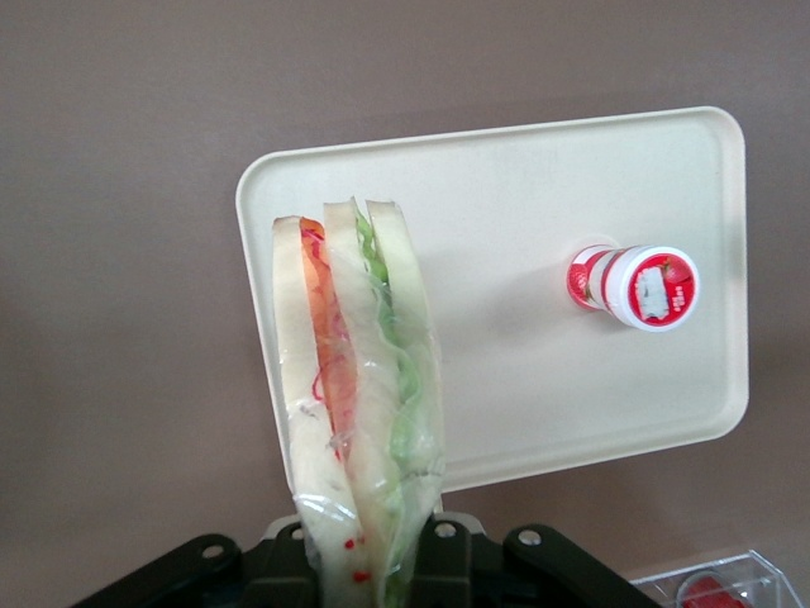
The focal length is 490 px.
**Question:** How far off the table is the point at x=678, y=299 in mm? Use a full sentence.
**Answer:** Relative to the table, the height of the point at x=678, y=299 is 83 millimeters.

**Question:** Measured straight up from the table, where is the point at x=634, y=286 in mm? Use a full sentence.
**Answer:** Relative to the table, the height of the point at x=634, y=286 is 84 millimeters.

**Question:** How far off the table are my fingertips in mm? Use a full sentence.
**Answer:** To bring its tips level with the table, the hand must descend 203 millimeters.

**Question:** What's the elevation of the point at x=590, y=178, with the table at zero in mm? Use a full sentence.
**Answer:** Relative to the table, the height of the point at x=590, y=178 is 0 millimeters.

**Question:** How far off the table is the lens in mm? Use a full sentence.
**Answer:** The lens's height over the table is 357 millimeters.

